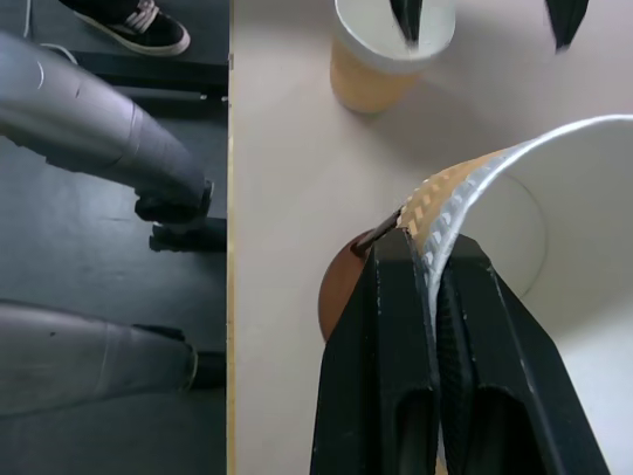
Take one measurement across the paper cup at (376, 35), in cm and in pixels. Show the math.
Real size ≈ 6.6 cm
Opposite edges: (333, 33), (449, 40)
Size in the image = √((449 − 333)² + (40 − 33)²) = 116 px
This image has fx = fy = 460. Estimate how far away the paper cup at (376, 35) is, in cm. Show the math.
Distance from the camera = focal length × real size / size in the image = 460 × 6.6 / 116 = 26.2 cm
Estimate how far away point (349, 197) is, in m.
0.319
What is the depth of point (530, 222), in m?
0.146
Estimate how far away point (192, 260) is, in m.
0.972
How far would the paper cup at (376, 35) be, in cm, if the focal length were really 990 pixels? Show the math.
Distance from the camera = focal length × real size / size in the image = 990 × 6.6 / 116 = 56.3 cm
